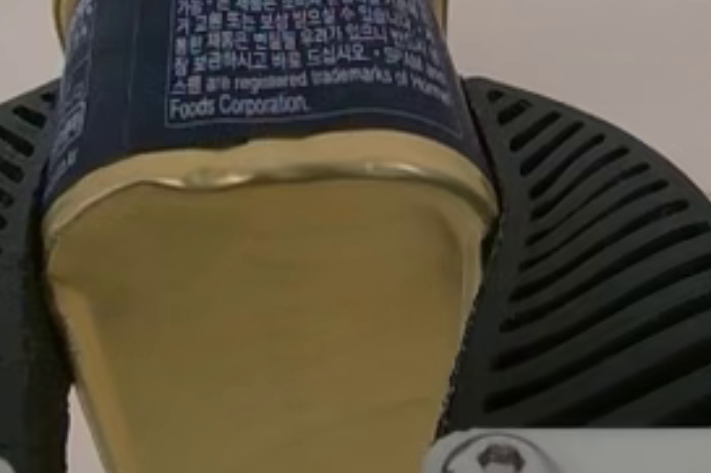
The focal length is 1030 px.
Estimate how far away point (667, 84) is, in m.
0.34
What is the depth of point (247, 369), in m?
0.10
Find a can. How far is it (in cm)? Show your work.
Pixel: (267, 343)
Opposite edges: (46, 264), (489, 234)
Size in pixels = √((489 - 46)² + (264 - 234)²) = 444 px
Physical size ≈ 4.1 cm
Depth = focal length × physical size / size in pixels = 1030 × 4.1 / 444 = 9.5 cm
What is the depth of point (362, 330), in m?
0.10
